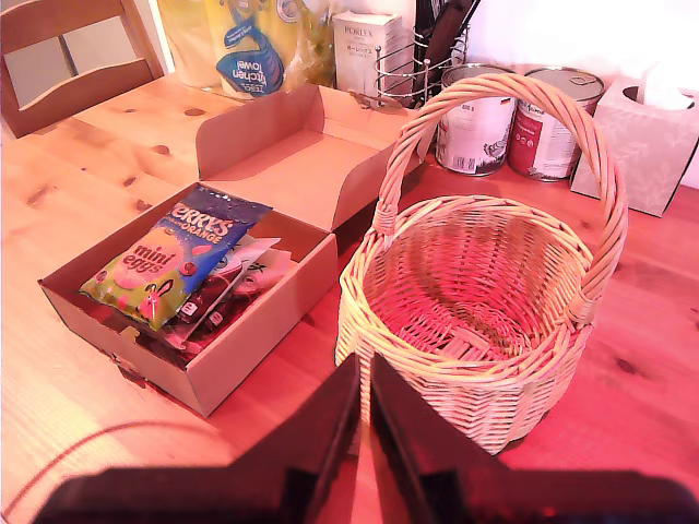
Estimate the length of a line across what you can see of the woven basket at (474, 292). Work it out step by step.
Real size ≈ 17.2 cm
Opposite edges: (374, 219), (595, 310)
Size in the image = sqrt((595 - 374)^2 + (310 - 219)^2) = 239 px
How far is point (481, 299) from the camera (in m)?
0.486
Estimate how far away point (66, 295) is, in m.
0.465
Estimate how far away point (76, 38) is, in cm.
106.5
